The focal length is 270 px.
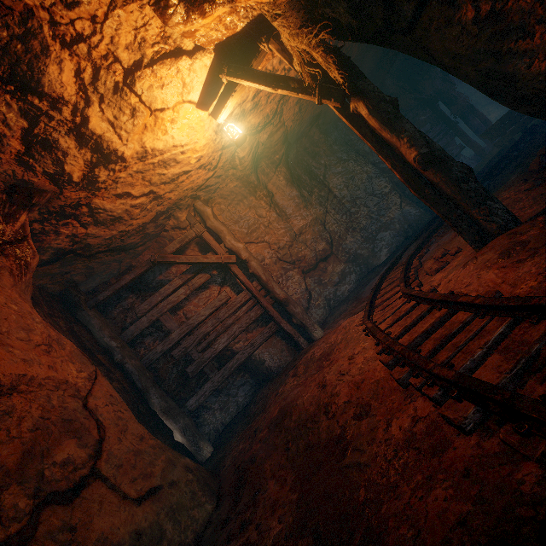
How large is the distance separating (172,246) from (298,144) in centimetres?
500

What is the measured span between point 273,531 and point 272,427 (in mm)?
1449

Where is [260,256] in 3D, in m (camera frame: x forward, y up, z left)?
(7.58, 0.46, 0.34)

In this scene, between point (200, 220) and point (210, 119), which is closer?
point (210, 119)

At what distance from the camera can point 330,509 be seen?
1.98 metres

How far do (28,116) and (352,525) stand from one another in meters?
4.68

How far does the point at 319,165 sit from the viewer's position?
8.81m

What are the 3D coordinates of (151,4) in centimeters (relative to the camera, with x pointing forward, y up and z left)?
(291, 286, 130)

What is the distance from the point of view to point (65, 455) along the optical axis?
265 cm

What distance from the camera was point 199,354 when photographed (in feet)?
20.3

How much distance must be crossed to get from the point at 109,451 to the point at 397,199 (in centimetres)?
927

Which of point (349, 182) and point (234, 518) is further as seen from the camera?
point (349, 182)

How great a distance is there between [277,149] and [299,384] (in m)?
5.85

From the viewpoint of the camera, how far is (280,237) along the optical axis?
303 inches

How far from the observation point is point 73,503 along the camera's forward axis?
2395 millimetres

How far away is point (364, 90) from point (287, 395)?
4.28 m

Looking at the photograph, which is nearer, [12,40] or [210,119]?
[12,40]

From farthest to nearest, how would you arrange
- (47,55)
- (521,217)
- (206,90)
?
(206,90), (521,217), (47,55)

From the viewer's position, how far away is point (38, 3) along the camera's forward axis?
2.36 metres

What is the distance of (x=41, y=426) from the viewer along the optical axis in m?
2.58

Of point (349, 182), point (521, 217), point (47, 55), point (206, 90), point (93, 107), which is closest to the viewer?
point (47, 55)

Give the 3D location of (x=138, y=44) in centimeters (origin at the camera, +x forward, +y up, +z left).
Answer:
(313, 262, 154)

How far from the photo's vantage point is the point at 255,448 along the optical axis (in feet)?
11.9
